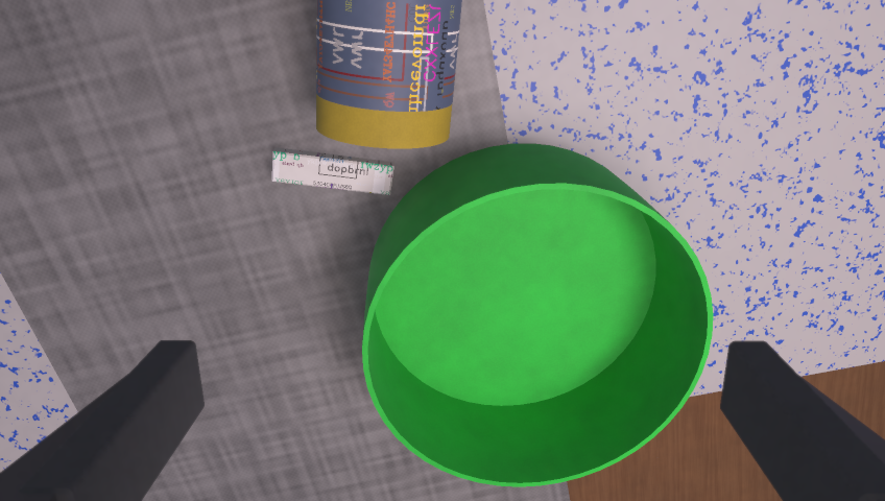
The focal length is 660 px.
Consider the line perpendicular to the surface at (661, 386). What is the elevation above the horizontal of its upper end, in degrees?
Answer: 0°
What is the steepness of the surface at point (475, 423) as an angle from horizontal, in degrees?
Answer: 89°
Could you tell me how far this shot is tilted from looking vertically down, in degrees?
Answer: 25°
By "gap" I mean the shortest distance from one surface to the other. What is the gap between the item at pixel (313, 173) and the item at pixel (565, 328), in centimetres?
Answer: 0.7 centimetres
